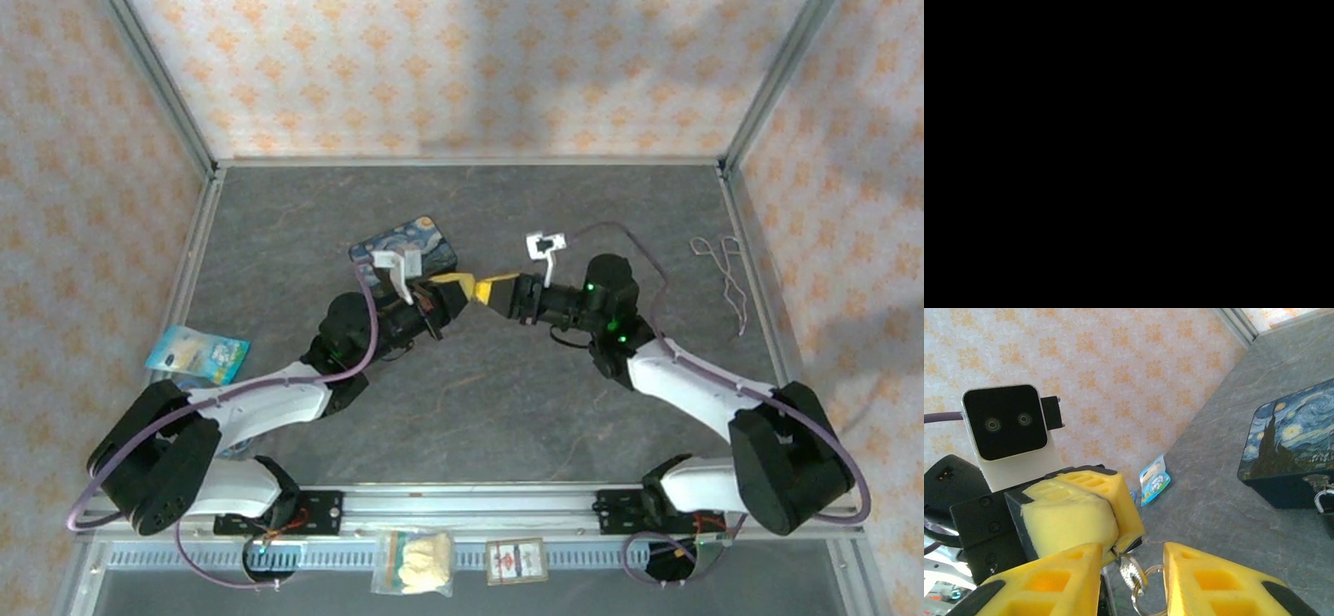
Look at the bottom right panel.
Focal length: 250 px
- At what distance from the camera does the spot at <1166, 395> appear, in cm? Tell me briefly.
- Looks like 73.0 cm.
- Estimate the camera's range to the spot at <962, 371>. Answer in cm. Tell me briefly.
- Roughly 60.2 cm.
- Could you tell me how far apart the spot at <1019, 522> and the spot at <941, 572> really are, in cm? Tell me briefly.
- roughly 38.7 cm
